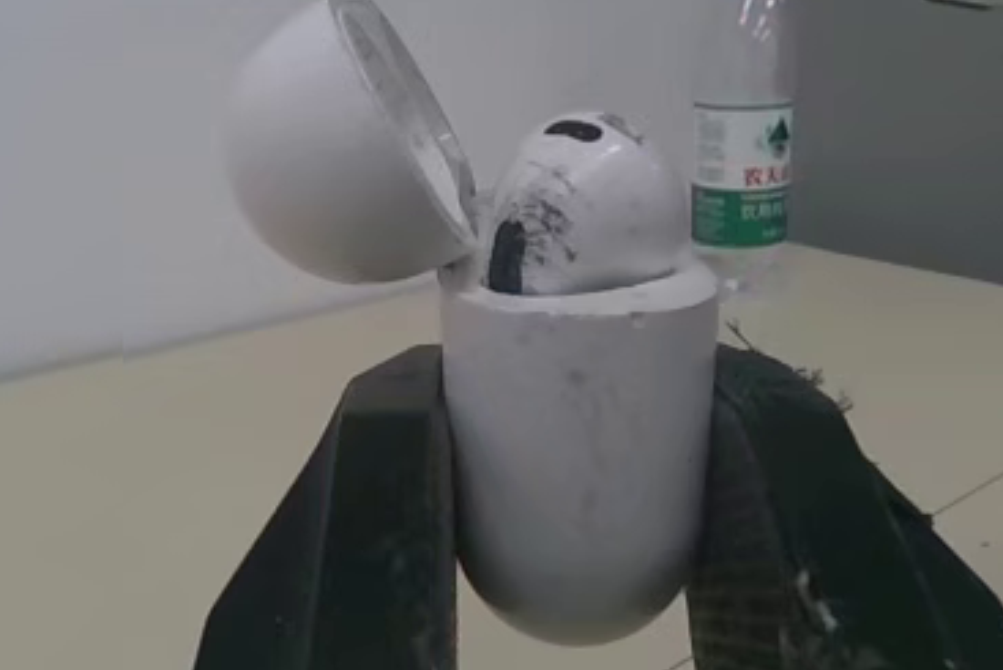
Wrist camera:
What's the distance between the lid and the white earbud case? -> 3 cm
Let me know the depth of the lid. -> 7 cm
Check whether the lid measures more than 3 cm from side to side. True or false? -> False
